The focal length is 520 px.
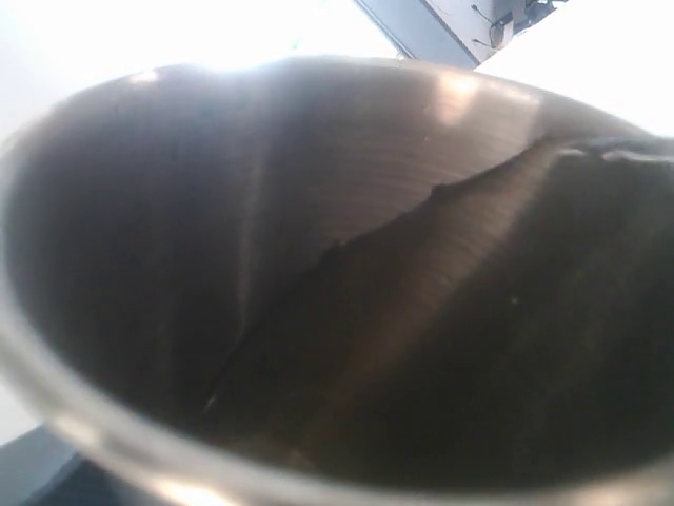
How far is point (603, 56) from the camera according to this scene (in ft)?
1.615

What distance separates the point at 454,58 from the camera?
243.5 cm

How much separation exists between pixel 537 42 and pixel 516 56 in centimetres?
3.0

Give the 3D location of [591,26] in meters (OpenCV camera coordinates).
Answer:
(0.267, -0.212, 0.547)

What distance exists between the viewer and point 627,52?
46.6cm

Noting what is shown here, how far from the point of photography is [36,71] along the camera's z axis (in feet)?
4.203

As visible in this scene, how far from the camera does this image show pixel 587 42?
53.2cm

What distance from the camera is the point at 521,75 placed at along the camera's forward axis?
60.6cm

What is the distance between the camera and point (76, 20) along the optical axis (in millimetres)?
1351

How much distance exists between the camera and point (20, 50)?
1279 mm

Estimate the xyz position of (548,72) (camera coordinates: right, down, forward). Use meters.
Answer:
(0.227, -0.168, 0.558)

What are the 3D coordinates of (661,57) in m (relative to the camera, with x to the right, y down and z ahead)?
(0.264, -0.139, 0.423)

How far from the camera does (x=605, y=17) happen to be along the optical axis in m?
0.538

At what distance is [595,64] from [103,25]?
4.227ft
